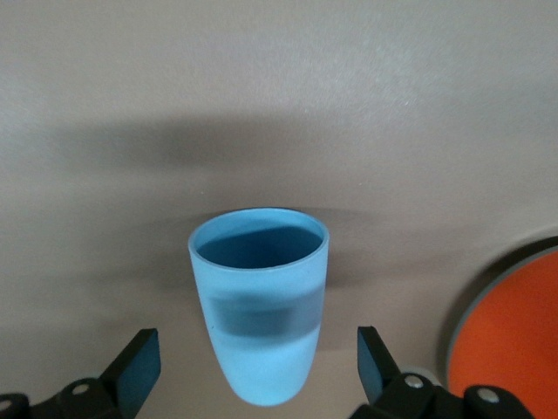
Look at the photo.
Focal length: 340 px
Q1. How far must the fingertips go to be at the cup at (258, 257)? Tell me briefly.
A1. The cup at (258, 257) lies roughly 0.065 metres from the fingertips.

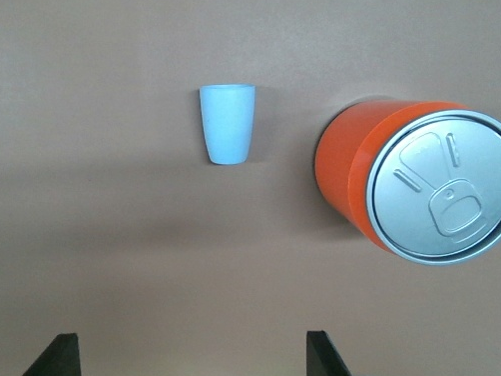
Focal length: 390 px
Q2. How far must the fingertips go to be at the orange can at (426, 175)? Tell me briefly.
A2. The orange can at (426, 175) lies roughly 0.326 metres from the fingertips.

